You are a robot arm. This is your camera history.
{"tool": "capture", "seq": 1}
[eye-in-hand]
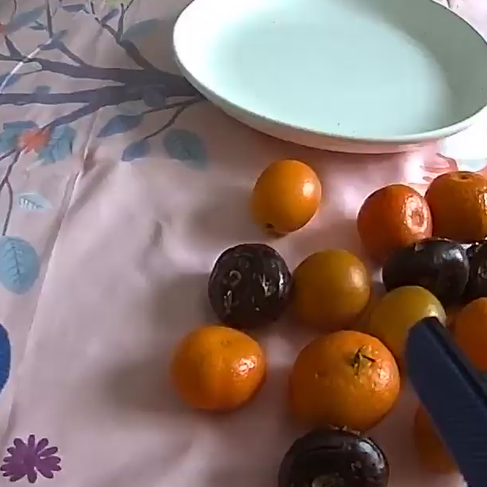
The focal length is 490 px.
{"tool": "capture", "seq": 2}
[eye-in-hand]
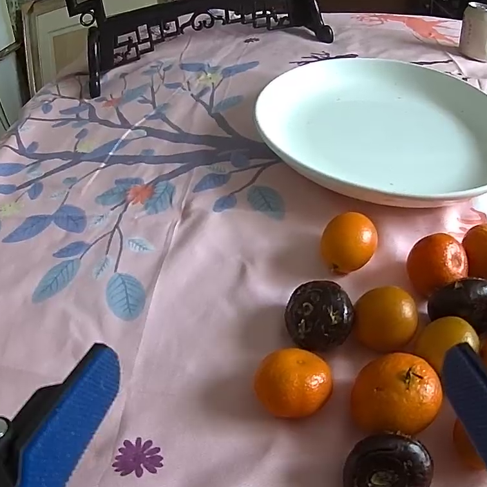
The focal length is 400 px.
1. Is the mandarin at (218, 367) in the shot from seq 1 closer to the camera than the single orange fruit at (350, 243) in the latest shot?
Yes.
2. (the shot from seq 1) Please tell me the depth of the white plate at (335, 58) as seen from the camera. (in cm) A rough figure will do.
37 cm.
